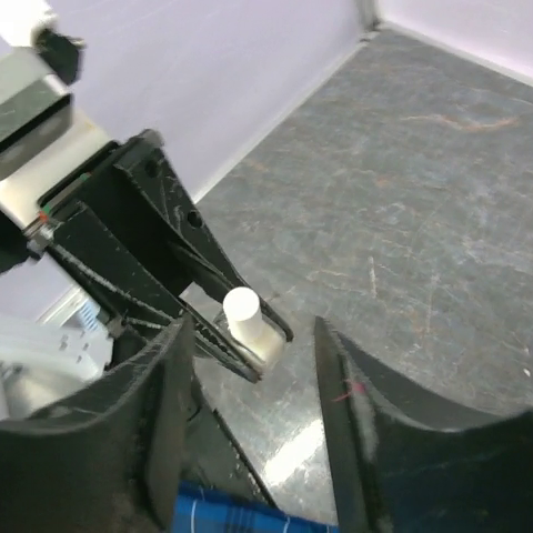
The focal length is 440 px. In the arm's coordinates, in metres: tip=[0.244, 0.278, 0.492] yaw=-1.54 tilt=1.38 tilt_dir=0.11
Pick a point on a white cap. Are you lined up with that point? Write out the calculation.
White cap: pixel (241, 304)
Going straight down, the gripper lands at: (409, 452)
Offset right in the picture ≈ -0.019 m
Offset up in the picture ≈ 0.024 m
Picture right, in the arm's axes = (cos(yaw), sin(yaw)) = (cos(-1.54), sin(-1.54)) = (0.031, -1.000)
Picture up, in the arm's axes = (-sin(yaw), cos(yaw)) = (1.000, 0.031)
Move = offset right × picture right + offset up × picture up = -0.019 × (0.031, -1.000) + 0.024 × (1.000, 0.031) = (0.023, 0.020) m
Goal = tip + move = (0.244, 0.278) + (0.023, 0.020) = (0.267, 0.298) m
Length of the move = √(0.023² + 0.020²) = 0.030 m
Lined up (within 0.02 m)? 0.030 ≥ 0.02, so no
